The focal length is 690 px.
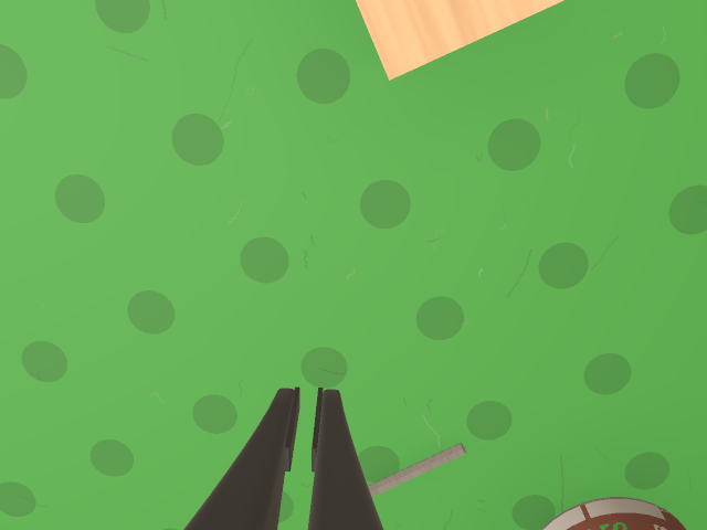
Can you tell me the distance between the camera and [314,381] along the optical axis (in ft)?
0.664

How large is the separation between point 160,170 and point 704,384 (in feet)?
0.544

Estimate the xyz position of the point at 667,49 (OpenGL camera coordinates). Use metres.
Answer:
(0.078, 0.053, -0.169)

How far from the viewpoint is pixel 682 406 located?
20.3 centimetres

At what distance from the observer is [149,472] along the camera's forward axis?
0.214 metres

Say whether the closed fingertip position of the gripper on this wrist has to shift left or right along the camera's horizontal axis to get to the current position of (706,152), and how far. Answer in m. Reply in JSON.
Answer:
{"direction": "right", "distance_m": 0.103}

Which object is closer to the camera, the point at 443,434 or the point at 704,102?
the point at 704,102

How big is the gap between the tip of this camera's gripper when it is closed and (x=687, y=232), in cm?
11.0

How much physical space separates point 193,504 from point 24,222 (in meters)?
0.101

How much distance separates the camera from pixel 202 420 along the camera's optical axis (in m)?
0.208

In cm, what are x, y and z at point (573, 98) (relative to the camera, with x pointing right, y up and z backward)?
(5.6, 4.2, -17.4)

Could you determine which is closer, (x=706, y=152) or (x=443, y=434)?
(x=706, y=152)

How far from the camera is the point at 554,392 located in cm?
20.2

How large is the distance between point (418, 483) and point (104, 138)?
13.7 centimetres

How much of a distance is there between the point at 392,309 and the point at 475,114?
58mm

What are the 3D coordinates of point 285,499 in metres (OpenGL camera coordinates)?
(-0.021, -0.074, -0.217)

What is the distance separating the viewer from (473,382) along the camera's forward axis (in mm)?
201

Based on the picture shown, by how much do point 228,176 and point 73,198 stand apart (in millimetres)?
43

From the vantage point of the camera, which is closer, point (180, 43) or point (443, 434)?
point (180, 43)

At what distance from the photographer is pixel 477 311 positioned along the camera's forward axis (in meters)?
0.194

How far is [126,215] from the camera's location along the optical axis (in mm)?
187

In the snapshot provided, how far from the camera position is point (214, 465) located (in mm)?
213

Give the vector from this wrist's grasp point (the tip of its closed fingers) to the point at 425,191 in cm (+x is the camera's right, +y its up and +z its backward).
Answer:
(3.0, 5.3, -1.1)

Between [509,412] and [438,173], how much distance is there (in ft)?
0.249
